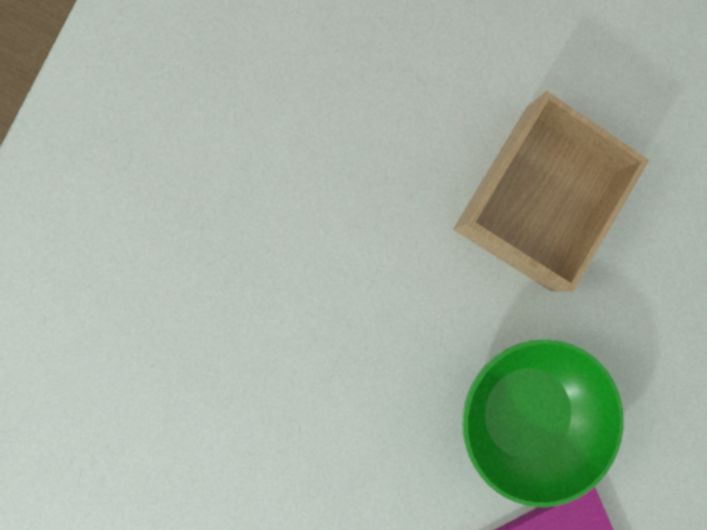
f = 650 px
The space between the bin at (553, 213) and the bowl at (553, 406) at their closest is 3.1 cm.
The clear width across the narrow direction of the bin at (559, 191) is 7.1 cm.
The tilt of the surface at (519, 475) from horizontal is 46 deg.
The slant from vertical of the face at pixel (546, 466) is 49 deg.
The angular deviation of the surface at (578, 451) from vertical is 44 deg.
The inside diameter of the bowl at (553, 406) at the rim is 9.8 cm.
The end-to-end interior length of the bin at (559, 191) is 9.0 cm.
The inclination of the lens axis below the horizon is 86 deg.
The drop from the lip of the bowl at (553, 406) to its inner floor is 3.0 cm.
